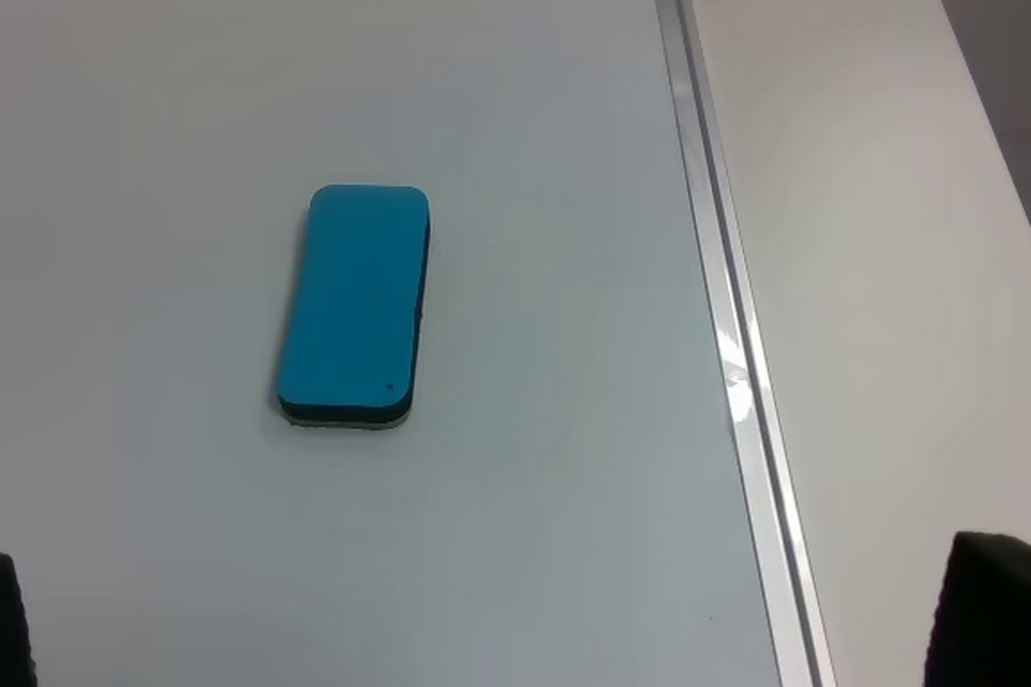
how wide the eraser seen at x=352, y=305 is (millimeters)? 52 millimeters
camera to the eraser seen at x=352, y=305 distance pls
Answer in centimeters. 42.8 centimeters
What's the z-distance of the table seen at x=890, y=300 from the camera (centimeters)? 46.0 centimeters
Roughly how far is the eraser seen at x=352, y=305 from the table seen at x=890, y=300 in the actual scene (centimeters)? 22.4 centimeters
